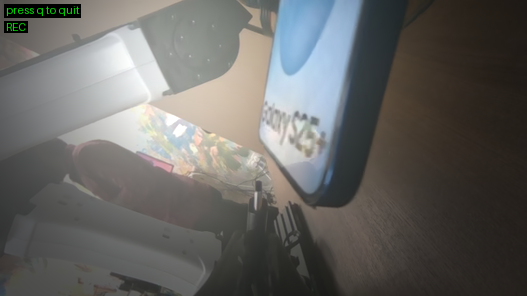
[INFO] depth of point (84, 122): 0.22 m
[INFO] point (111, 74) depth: 0.21 m
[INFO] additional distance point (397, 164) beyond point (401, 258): 0.06 m
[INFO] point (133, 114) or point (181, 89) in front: Point (181, 89)
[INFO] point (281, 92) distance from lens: 0.09 m
